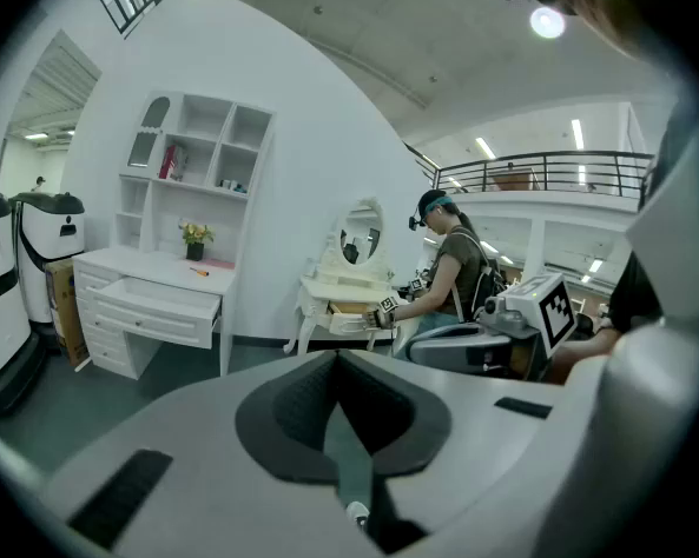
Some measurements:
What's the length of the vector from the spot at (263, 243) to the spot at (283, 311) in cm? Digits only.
65
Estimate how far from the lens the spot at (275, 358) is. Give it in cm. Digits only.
150
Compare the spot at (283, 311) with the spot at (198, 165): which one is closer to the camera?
spot at (198, 165)
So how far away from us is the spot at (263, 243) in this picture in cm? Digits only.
133
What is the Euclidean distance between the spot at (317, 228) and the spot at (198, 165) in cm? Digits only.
112
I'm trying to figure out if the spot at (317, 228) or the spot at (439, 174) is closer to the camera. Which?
spot at (317, 228)
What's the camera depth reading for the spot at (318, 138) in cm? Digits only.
127
